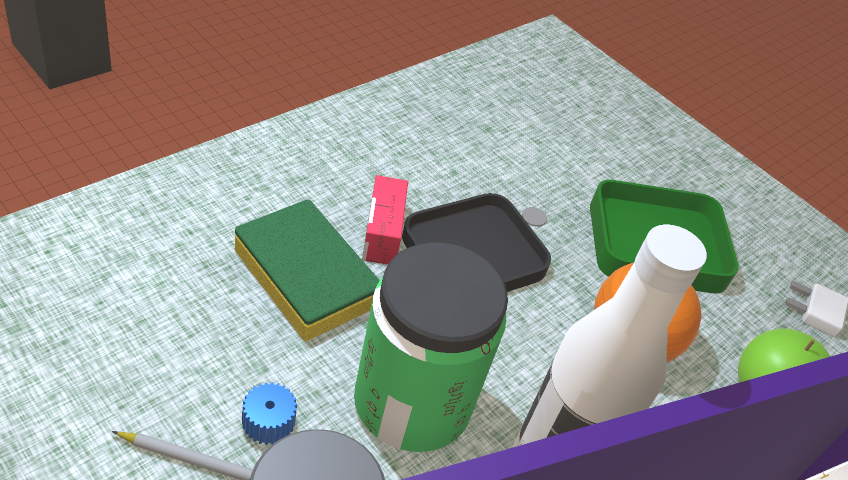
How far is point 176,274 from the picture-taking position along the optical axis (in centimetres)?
65.9

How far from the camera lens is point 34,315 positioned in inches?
24.16

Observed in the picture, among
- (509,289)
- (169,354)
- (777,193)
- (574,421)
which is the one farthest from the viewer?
(777,193)

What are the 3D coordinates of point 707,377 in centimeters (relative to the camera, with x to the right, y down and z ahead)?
(21.7, 10.5, 67.8)

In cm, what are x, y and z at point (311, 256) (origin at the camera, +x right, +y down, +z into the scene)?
(-8.4, 1.2, 65.8)

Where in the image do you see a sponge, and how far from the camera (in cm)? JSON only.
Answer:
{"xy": [306, 268], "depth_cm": 65.0}

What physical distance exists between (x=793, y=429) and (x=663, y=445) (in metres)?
0.113

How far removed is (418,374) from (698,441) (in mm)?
160

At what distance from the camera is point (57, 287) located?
0.633 m

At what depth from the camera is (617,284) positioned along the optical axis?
64.6 centimetres

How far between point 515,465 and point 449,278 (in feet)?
0.504

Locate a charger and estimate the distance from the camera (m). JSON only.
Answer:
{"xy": [821, 308], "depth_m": 0.730}

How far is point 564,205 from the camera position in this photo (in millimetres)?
783

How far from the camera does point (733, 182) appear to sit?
84.6 centimetres

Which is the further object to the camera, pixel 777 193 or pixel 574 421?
pixel 777 193

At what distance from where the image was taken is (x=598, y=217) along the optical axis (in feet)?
2.481

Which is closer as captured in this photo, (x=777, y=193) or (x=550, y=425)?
(x=550, y=425)

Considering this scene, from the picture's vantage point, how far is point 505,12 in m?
2.669

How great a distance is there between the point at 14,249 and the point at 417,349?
1.085 ft
